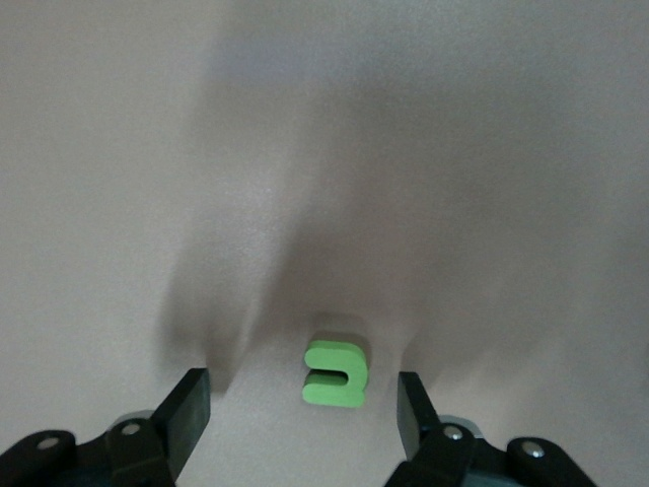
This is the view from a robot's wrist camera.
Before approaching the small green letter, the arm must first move 1.4 centimeters to the right and 1.3 centimeters up.
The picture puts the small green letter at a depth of 15.0 centimeters.
